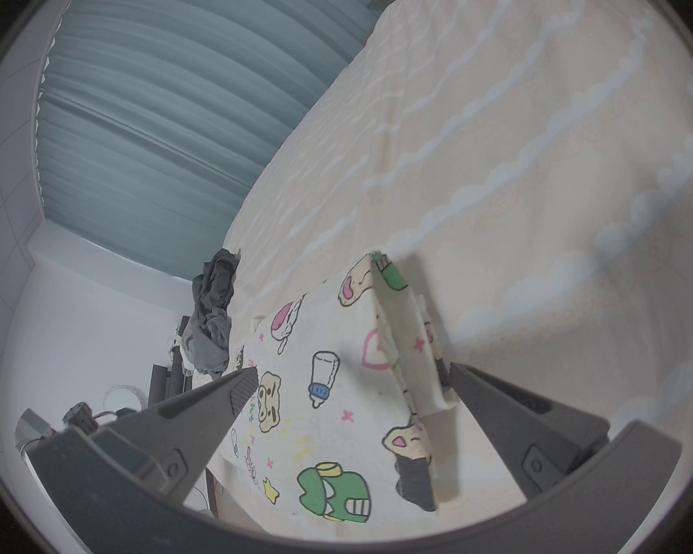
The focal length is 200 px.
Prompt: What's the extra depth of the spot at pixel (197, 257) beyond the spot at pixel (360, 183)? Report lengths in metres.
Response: 1.687 metres.

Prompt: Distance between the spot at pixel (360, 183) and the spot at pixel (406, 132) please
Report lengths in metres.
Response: My estimate is 0.078 metres.

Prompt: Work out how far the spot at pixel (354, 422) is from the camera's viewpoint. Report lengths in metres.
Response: It's 0.087 metres away.

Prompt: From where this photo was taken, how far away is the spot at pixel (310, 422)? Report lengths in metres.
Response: Somewhere near 0.105 metres.

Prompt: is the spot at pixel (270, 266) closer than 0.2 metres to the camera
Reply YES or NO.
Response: NO

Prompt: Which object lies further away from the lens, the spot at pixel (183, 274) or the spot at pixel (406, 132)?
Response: That's the spot at pixel (183, 274).

